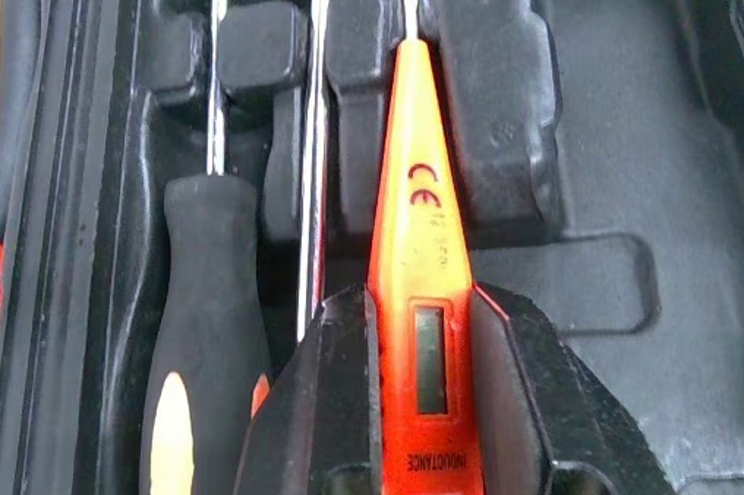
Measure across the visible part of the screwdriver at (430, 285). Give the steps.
Real span ≈ 1.7 cm
Opposite edges: (369, 288), (472, 284)
Span in pixels = √((472 - 369)² + (288 - 284)²) = 103 px
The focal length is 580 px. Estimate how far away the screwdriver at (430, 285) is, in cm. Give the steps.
Distance = focal length · real span / span in pixels = 580 · 1.7 / 103 = 9.6 cm
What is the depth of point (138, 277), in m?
0.108
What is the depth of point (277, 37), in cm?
11.6
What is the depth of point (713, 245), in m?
0.105
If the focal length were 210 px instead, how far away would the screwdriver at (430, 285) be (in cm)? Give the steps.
Distance = focal length · real span / span in pixels = 210 · 1.7 / 103 = 3.5 cm
